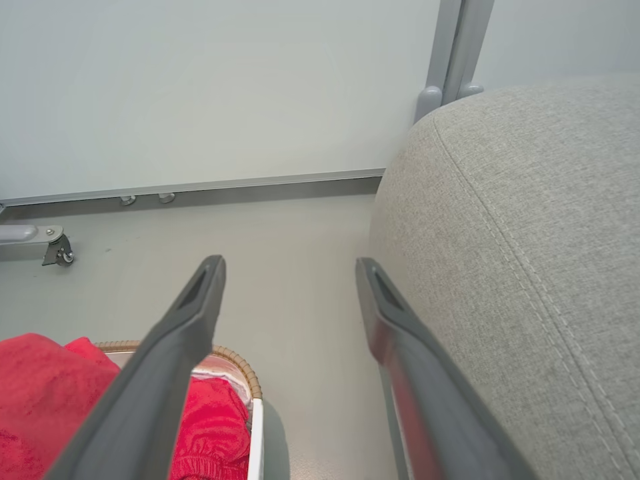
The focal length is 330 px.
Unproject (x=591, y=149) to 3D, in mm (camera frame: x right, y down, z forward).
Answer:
(174, -58, 229)

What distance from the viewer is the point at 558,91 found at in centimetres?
29.3

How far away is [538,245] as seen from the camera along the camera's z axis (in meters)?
0.200

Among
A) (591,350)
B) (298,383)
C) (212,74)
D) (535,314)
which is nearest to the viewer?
(591,350)

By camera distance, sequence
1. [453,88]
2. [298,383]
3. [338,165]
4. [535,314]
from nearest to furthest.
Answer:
[535,314]
[298,383]
[453,88]
[338,165]

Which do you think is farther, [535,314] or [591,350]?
[535,314]

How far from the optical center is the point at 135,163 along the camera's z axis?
62.0 cm

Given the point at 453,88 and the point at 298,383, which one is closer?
the point at 298,383

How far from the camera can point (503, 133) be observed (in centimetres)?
26.4

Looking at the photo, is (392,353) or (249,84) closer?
(392,353)

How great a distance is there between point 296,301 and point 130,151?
434mm

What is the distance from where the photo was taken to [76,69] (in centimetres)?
48.3

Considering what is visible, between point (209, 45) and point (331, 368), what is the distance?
1.711 ft

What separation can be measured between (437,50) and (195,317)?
0.587 m

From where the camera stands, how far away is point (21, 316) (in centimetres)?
54.0

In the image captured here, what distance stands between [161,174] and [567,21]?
73.4 centimetres

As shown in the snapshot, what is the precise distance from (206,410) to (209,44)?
0.505 meters

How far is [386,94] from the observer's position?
0.569 m

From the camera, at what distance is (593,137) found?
23.6 centimetres

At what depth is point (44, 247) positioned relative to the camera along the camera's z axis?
65.9 cm

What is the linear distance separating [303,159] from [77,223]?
56.2 centimetres

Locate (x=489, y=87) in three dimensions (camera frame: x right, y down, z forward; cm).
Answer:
(28.1, -25.5, 57.6)

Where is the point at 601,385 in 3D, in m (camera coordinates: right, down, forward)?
(0.121, 0.063, 0.152)
